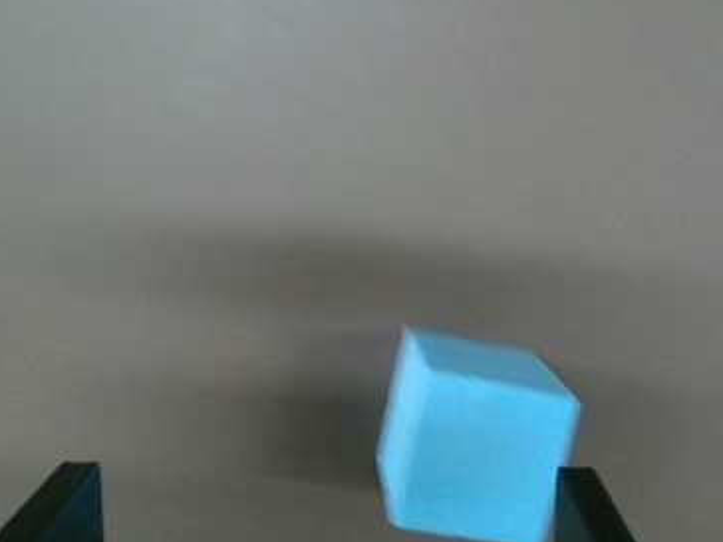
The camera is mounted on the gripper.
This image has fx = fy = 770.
In the gripper's forward direction, the gap from the tips to the blue block @ (481, 417) measures 0.10 m.
Measured sideways from the fingers, the position of the blue block @ (481, 417) is 0.05 m to the right.
